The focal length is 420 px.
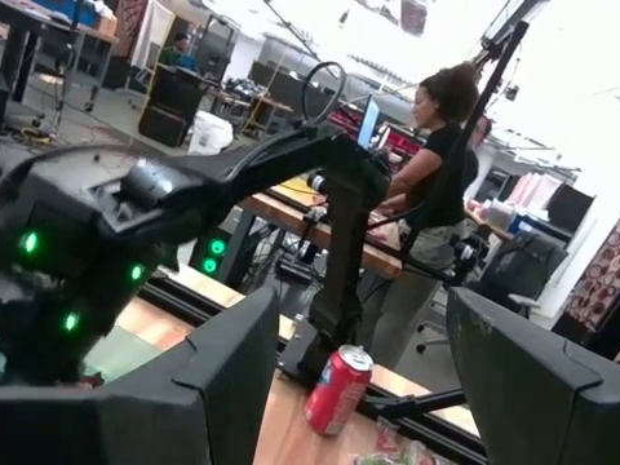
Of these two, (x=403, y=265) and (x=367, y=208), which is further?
(x=403, y=265)

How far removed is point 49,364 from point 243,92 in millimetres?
5520

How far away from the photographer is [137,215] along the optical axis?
325 mm

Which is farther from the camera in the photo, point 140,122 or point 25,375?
point 140,122

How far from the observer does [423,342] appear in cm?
321.4

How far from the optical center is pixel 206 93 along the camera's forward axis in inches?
214.35

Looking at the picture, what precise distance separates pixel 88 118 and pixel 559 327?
17.732 ft

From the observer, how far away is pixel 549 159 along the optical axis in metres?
4.717

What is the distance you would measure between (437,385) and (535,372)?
116.17 inches

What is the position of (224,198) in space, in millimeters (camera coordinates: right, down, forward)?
(-75, -30, 375)

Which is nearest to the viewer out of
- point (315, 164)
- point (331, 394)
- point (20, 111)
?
point (315, 164)

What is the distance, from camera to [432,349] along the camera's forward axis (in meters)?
3.222

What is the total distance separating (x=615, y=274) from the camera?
3206 millimetres

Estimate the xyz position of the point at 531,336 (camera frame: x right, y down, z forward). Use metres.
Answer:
(0.041, 0.019, 0.075)

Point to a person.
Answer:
(437, 167)

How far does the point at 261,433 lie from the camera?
0.564 m

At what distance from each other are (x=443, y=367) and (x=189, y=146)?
401.5 cm

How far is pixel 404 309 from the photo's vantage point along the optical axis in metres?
1.970
